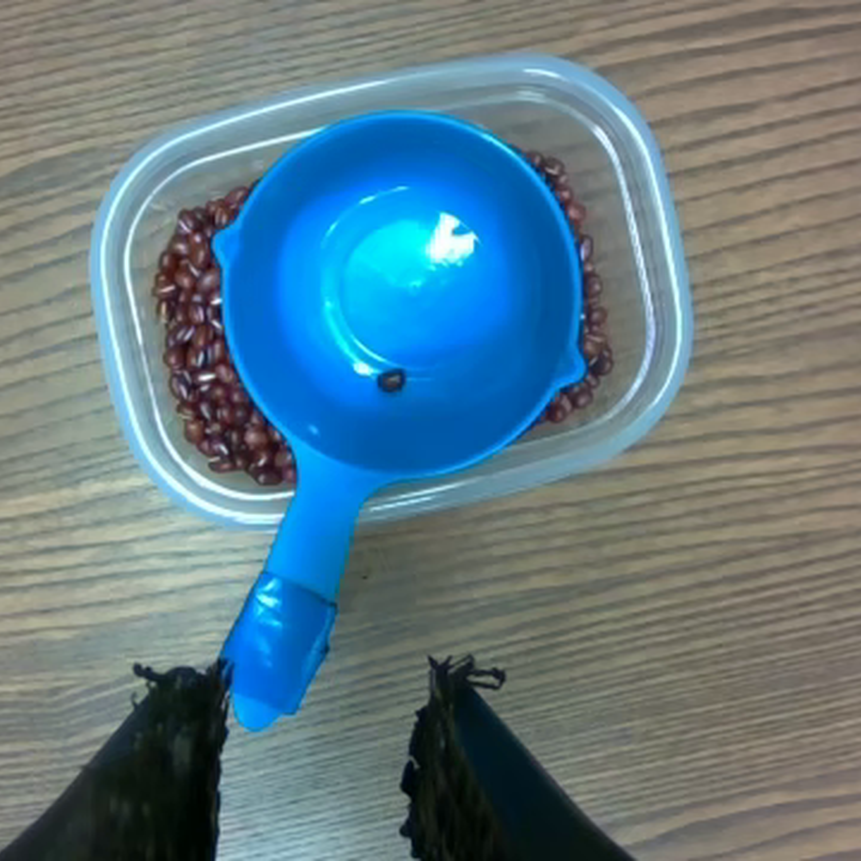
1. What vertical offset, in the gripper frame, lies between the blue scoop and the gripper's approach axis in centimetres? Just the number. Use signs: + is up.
2.6
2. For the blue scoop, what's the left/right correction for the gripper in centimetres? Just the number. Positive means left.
-1.7
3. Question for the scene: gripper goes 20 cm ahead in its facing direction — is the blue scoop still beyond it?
no
